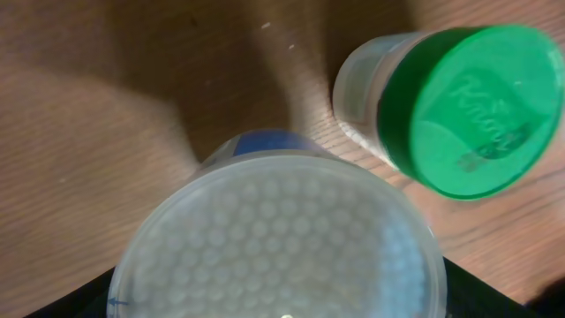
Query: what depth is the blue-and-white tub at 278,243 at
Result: 6.9 centimetres or so.
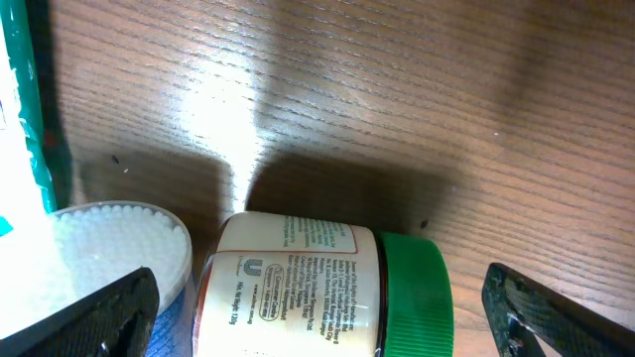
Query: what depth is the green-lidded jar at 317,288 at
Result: 10.1 centimetres or so.
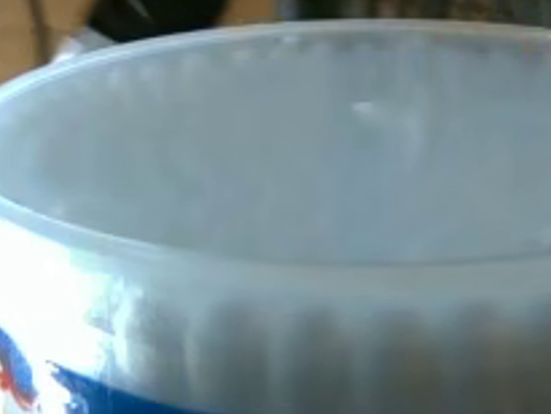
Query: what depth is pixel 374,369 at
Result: 6.5 centimetres or so.
